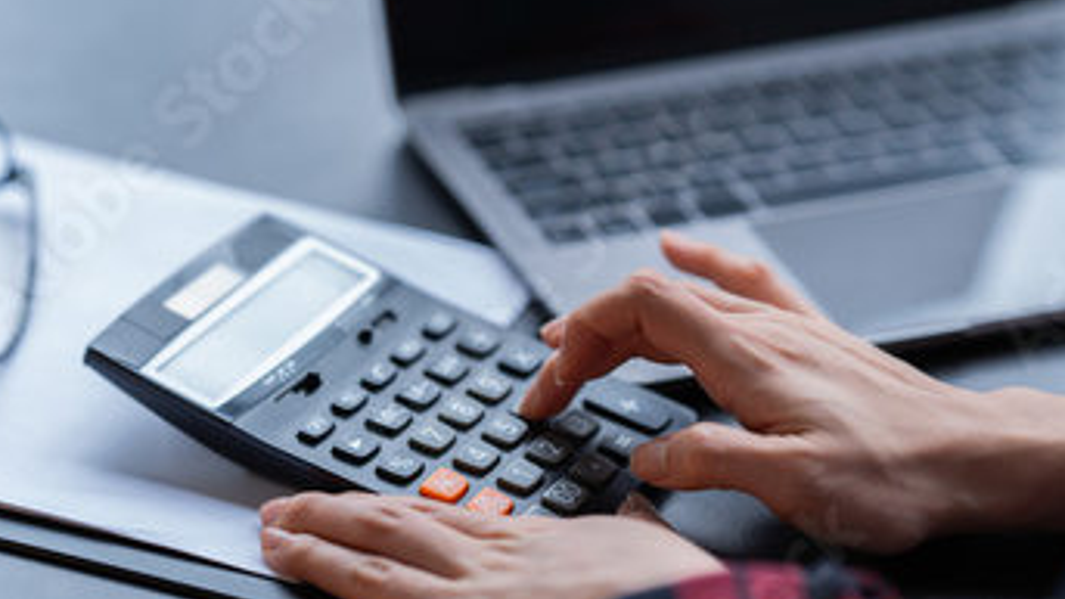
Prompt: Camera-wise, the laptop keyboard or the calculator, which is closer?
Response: calculator

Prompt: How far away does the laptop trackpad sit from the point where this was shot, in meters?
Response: 0.92

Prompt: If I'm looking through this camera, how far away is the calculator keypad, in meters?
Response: 0.82

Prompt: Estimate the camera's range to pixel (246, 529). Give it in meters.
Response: 0.79

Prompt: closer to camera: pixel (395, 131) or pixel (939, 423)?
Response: pixel (939, 423)

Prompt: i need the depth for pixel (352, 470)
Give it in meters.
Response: 0.80

